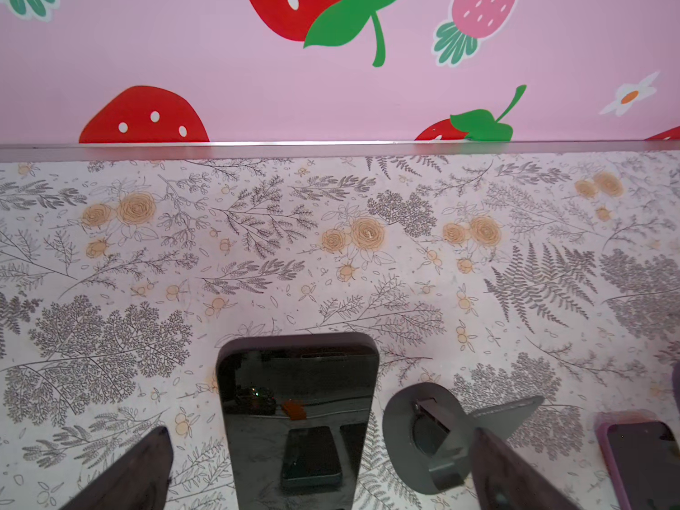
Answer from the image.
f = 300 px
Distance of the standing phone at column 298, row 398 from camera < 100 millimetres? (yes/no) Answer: No.
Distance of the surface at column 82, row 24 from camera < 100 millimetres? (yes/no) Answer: No.
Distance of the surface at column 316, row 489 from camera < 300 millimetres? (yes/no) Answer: Yes.
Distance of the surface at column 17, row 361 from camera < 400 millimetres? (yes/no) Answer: Yes.
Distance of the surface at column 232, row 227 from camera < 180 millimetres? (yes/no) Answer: No.
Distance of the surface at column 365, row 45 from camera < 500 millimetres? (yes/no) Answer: Yes.
